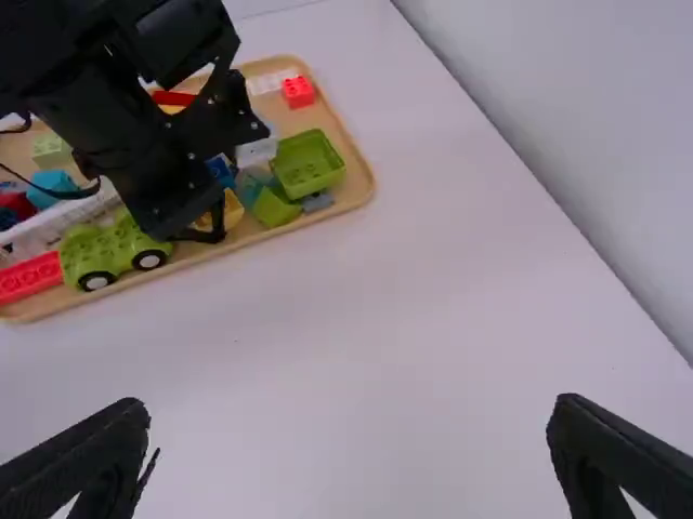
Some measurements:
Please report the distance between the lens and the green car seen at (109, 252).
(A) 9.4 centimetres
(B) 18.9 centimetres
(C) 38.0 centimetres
C
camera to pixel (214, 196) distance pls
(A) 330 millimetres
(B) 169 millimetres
A
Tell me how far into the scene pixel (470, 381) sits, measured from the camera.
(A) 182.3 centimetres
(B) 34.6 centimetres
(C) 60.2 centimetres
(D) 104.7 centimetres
B
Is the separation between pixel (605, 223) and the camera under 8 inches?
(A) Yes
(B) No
B
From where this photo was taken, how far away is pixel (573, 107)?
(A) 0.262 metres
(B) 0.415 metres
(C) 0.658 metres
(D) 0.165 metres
B
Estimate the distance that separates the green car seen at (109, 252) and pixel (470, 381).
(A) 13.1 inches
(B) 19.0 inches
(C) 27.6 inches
A
